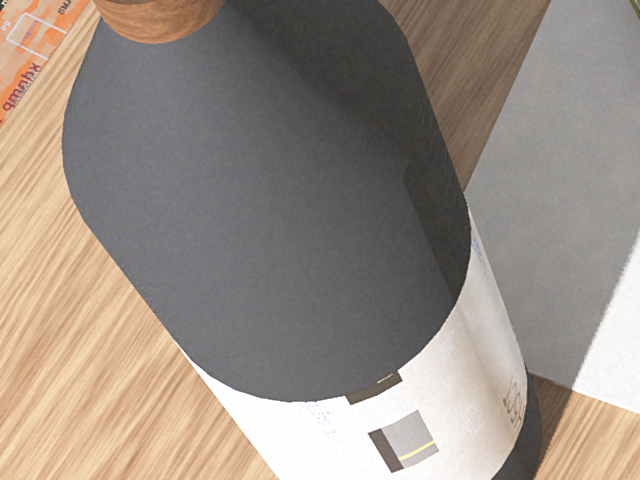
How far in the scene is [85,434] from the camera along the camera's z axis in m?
0.734

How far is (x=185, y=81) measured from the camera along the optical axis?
0.446 meters

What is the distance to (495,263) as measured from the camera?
0.723 m

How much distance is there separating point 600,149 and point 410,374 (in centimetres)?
20.5

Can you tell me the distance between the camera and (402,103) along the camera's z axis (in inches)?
19.01

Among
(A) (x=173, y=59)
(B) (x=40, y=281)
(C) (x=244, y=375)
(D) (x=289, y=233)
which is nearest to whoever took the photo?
(A) (x=173, y=59)

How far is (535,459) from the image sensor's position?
0.686 meters

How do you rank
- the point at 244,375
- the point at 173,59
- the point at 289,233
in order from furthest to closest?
the point at 244,375
the point at 289,233
the point at 173,59

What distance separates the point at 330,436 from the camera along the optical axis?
57.3 centimetres

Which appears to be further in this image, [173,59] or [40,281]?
[40,281]

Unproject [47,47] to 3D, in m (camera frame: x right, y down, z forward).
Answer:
(-0.245, -0.173, 1.890)

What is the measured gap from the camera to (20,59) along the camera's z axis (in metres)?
1.891

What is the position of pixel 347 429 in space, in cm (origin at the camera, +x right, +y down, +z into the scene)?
(0.7, 5.1, 56.9)

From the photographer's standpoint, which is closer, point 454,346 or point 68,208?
point 454,346

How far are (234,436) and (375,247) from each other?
24.5 centimetres

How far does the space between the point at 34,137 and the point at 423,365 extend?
0.279m

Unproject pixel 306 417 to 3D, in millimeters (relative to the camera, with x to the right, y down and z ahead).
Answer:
(-4, 47, 560)

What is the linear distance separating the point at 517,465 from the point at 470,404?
75 mm

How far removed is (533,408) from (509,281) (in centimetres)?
6.0

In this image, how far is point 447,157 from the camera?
1.733ft

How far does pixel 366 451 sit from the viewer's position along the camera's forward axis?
586 millimetres

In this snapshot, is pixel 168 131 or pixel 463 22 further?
pixel 463 22
